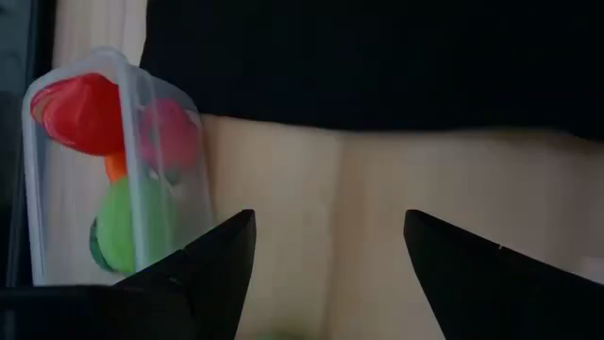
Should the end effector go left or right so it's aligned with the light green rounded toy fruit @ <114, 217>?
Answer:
left
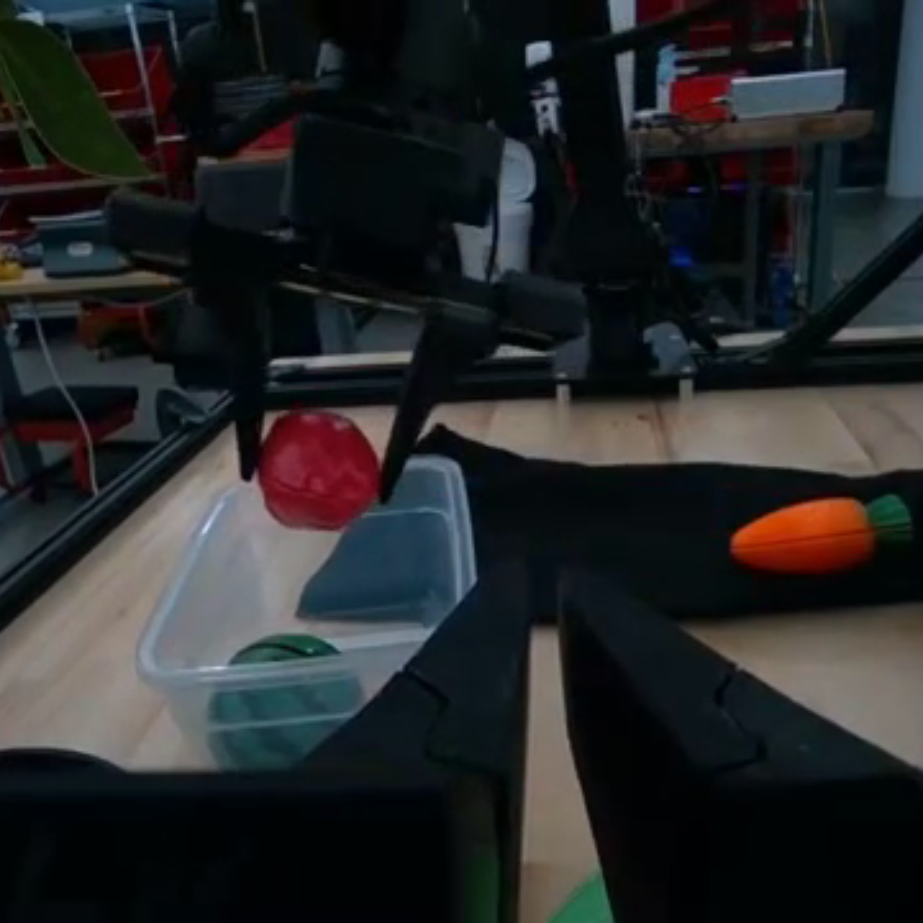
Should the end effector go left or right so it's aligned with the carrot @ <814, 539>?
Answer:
right
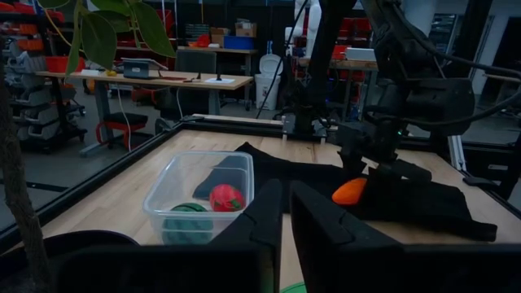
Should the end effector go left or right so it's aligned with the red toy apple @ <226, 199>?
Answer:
left
